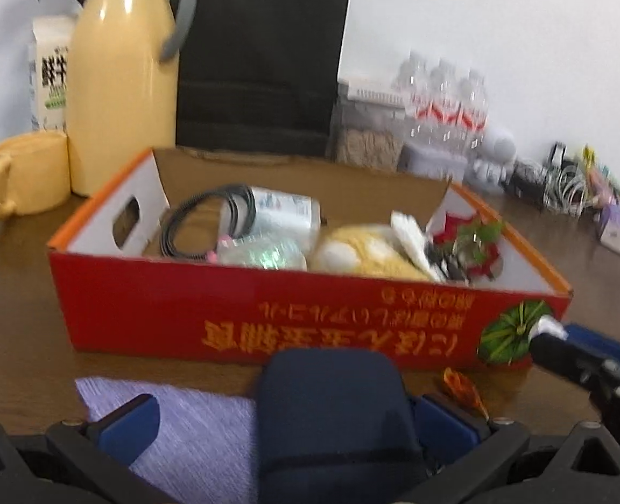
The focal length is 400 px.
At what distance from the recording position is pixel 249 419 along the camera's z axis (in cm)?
17.4

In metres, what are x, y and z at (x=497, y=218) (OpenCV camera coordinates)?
(0.171, -0.034, 0.341)

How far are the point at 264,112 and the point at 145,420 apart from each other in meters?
0.52

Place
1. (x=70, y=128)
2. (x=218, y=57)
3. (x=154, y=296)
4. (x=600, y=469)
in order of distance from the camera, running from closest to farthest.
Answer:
(x=600, y=469) < (x=154, y=296) < (x=70, y=128) < (x=218, y=57)

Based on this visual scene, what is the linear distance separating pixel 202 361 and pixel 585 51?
101.0cm

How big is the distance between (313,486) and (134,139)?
408 mm

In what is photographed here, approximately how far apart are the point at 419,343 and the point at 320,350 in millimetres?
73

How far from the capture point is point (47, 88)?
418mm

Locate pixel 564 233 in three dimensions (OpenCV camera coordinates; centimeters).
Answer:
(45.6, -4.6, 61.9)

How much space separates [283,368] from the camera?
0.602 ft

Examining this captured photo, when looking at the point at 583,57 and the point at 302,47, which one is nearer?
the point at 302,47

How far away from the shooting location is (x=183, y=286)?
0.20 metres

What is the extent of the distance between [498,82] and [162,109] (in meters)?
0.65

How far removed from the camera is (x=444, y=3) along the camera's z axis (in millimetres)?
624

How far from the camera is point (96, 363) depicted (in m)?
0.21

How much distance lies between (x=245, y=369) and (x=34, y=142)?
40.2 cm

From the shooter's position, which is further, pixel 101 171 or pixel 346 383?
pixel 101 171

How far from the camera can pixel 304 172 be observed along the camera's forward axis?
16.16 inches

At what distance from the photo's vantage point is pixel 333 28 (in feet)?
1.71

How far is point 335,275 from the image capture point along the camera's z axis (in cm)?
20.3

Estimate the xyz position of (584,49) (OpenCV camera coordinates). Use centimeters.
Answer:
(64.0, -49.2, 68.8)

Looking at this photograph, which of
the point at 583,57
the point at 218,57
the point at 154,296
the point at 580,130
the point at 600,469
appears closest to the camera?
the point at 600,469

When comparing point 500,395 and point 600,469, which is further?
point 500,395
